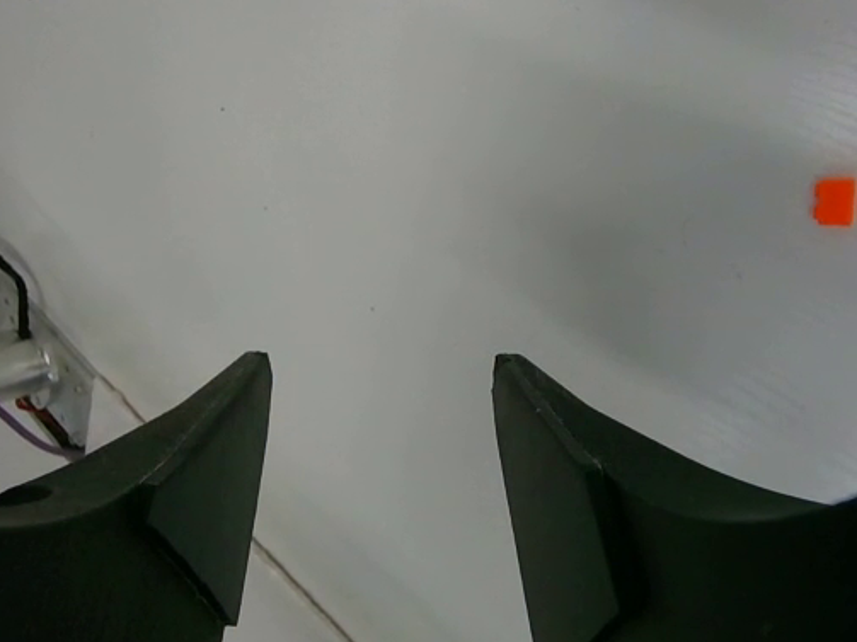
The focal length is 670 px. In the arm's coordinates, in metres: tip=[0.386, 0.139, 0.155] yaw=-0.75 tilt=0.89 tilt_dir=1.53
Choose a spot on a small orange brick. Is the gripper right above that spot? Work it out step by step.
Small orange brick: at (835, 193)
Going straight down, the gripper lands at: (637, 251)
Gap right in the image ≈ 0.068 m
Gap up in the image ≈ 0.029 m
Image right, in the arm's axes = (cos(yaw), sin(yaw)) = (cos(-0.75), sin(-0.75)) = (0.732, -0.682)
Image up, in the arm's axes = (-sin(yaw), cos(yaw)) = (0.682, 0.732)
Move = gap right × image right + gap up × image up = 0.068 × (0.732, -0.682) + 0.029 × (0.682, 0.732) = (0.070, -0.025) m
Goal = tip + move = (0.386, 0.139) + (0.070, -0.025) = (0.456, 0.114) m
Distance to move = √(0.070² + (-0.025)²) = 0.074 m
Lined up (within 0.02 m)? 0.074 ≥ 0.02, so no
